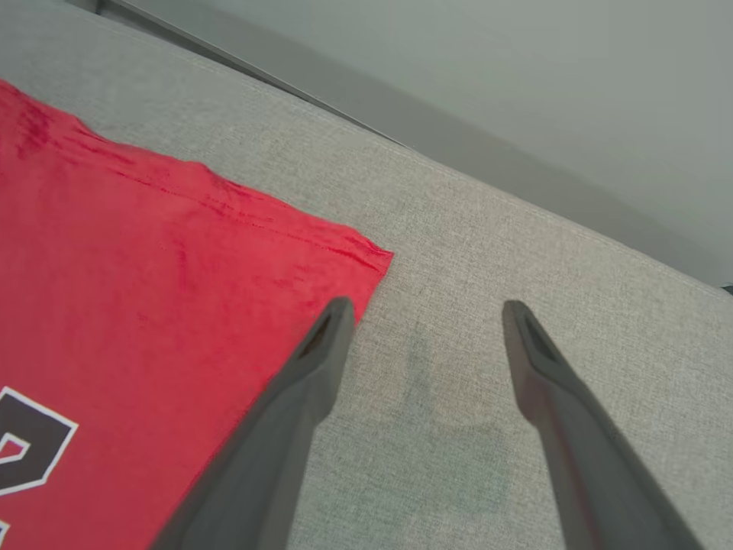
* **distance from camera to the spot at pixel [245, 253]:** 213 millimeters
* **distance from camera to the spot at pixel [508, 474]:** 194 millimeters
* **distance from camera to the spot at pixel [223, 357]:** 198 millimeters
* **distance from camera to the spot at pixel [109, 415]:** 189 millimeters
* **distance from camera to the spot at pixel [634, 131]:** 286 millimeters
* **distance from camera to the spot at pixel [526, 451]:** 197 millimeters
